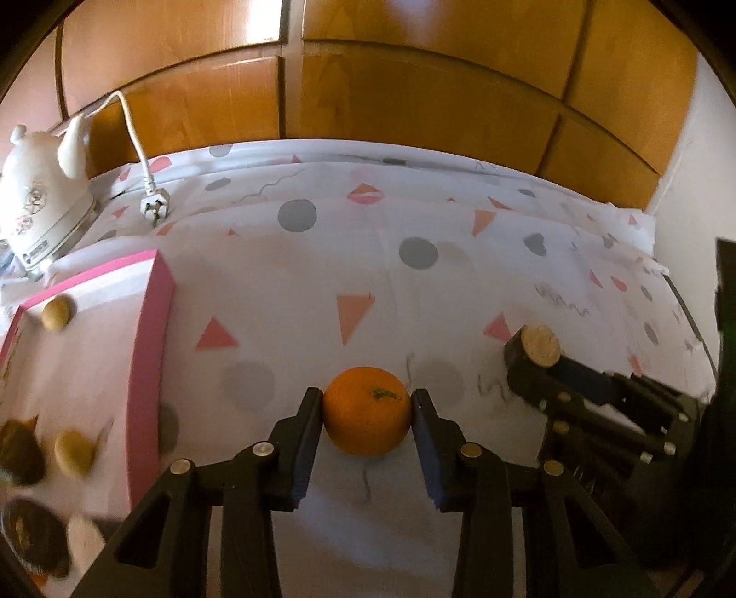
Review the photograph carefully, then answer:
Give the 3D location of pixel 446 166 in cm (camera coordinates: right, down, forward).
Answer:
(10.6, -20.1, 32.1)

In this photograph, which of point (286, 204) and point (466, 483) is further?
point (286, 204)

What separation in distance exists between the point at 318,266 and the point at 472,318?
0.366ft

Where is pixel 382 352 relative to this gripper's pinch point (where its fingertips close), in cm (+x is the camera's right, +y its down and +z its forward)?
(1.0, -1.7, 2.7)

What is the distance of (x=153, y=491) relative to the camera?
0.156 feet

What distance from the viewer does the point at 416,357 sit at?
0.159 m

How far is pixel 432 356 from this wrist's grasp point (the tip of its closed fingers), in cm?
5.1

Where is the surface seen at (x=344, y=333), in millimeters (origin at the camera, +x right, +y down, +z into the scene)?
(-12, 8, 161)

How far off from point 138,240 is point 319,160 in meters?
0.223

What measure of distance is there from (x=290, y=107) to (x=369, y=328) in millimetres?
298

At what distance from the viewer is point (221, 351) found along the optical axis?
0.141 metres

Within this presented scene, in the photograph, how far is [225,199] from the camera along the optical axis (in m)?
0.237

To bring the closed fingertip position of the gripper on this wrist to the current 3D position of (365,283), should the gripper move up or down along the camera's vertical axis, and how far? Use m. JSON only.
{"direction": "up", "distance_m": 0.059}

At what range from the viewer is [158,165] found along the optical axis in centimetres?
24.3

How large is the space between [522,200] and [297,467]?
38.2 cm

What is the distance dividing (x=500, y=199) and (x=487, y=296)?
0.179m

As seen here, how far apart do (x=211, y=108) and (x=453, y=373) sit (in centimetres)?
39.3

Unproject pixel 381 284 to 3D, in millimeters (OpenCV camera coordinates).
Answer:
(11, -24, 189)

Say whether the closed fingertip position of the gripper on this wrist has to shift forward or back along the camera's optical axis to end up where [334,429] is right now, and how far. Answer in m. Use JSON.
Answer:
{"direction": "back", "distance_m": 0.028}

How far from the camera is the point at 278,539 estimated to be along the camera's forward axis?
0.291 feet

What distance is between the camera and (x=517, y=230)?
0.240m

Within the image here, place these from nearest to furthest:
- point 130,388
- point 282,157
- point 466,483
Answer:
1. point 466,483
2. point 130,388
3. point 282,157

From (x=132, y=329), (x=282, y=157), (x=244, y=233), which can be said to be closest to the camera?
(x=132, y=329)

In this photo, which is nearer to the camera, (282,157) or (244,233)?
(244,233)

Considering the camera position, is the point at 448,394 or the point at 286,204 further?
the point at 286,204

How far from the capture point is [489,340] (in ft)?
0.571

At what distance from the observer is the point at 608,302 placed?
21.9cm
